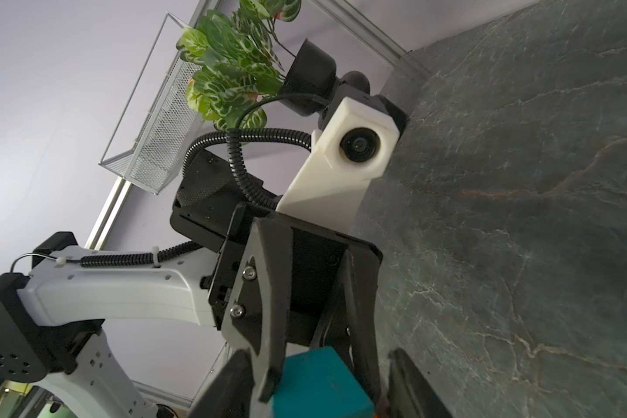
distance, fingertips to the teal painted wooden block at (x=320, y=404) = 0.010m
